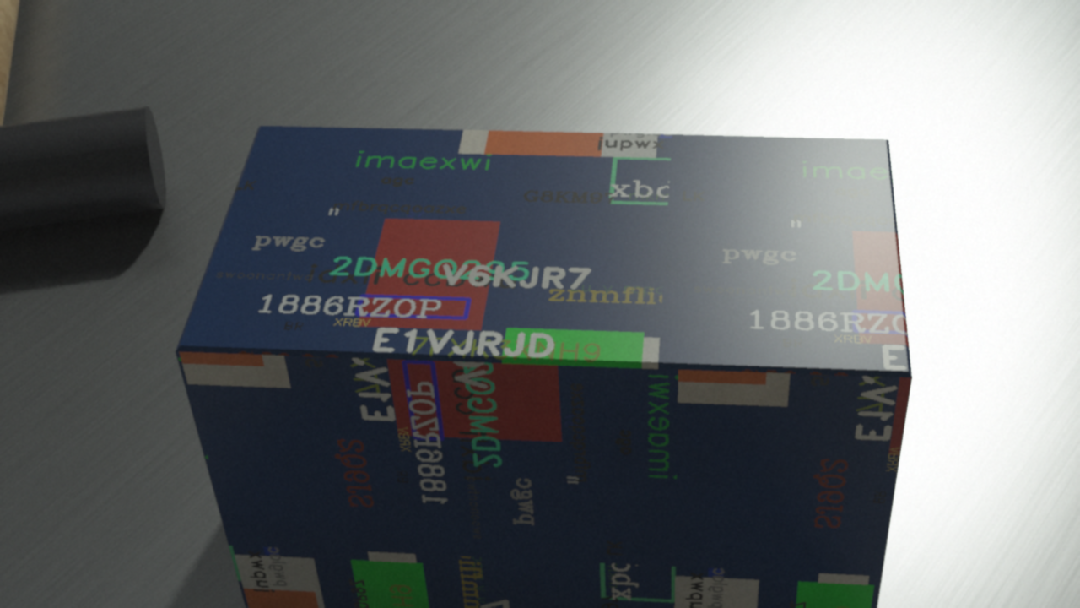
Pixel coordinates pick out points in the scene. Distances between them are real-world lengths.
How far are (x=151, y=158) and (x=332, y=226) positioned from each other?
13.0cm

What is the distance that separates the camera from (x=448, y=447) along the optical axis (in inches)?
11.69

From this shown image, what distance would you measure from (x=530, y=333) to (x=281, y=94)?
0.211 meters

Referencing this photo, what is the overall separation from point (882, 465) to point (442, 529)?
84 mm

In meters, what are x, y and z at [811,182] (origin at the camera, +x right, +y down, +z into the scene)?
(0.052, -0.023, 0.312)

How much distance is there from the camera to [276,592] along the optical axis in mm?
332

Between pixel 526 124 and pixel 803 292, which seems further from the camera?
pixel 526 124

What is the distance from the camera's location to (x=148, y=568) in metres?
0.346

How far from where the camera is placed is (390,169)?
0.321 m

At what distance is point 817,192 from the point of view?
0.310m

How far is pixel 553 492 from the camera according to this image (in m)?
0.302

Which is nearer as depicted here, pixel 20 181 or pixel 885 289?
pixel 885 289

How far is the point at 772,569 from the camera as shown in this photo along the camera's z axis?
311 millimetres

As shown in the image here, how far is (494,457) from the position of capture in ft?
0.976

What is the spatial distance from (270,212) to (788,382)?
0.105m

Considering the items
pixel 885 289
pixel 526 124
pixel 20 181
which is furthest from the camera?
pixel 526 124

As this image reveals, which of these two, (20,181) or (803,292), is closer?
(803,292)

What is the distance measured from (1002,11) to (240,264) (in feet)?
0.913

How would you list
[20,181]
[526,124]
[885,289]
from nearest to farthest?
[885,289] → [20,181] → [526,124]

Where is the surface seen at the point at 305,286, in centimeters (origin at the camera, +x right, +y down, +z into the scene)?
(-4.2, -0.3, 29.6)

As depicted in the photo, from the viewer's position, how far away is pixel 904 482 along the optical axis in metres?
0.354

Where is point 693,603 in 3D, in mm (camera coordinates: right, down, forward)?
(30, 59, 321)

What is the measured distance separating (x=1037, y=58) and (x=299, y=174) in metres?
0.244
